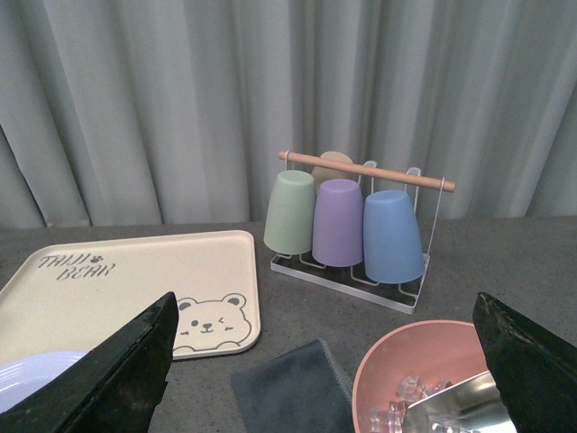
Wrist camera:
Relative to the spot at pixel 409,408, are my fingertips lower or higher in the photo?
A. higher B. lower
A
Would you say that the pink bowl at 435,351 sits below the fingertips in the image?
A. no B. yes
B
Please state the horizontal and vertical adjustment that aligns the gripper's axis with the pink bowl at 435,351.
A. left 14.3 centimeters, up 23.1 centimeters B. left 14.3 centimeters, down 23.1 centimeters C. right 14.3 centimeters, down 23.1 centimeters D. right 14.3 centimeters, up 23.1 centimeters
C
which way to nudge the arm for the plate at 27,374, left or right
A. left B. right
A
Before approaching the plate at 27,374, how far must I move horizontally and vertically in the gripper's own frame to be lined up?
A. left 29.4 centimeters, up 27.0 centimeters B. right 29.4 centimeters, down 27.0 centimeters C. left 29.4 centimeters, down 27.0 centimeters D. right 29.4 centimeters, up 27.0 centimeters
C
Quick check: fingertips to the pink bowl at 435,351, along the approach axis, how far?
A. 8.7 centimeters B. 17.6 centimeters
B
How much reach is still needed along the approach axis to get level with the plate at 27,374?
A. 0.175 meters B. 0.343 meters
A
